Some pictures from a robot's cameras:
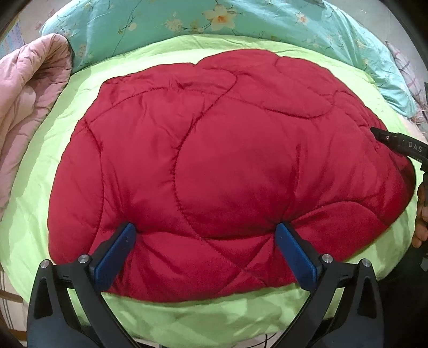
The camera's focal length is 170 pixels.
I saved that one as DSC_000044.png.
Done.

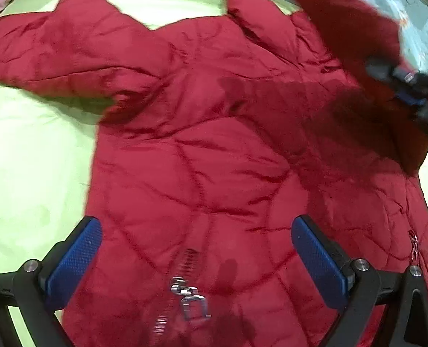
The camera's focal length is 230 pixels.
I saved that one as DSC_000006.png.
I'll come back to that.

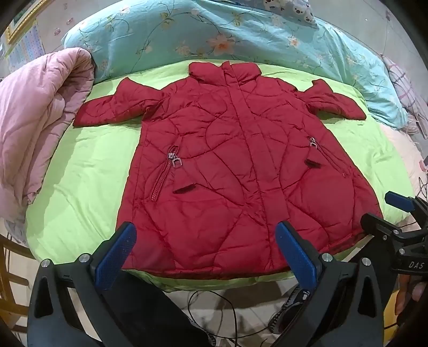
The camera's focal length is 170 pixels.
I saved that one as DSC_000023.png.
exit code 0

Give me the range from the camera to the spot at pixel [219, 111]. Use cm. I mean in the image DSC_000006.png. 20.2 cm from the camera.
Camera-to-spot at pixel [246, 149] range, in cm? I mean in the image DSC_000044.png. 9.6 cm, roughly.
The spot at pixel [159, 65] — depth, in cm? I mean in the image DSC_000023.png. Estimated at 54.4 cm.
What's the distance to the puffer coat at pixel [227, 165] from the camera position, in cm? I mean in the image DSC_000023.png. About 30.8 cm from the camera.
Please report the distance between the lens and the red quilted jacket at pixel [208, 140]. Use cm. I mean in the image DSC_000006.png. 19.3 cm.
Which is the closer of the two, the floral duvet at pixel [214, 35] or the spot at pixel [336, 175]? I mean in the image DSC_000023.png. Pretty sure it's the spot at pixel [336, 175].
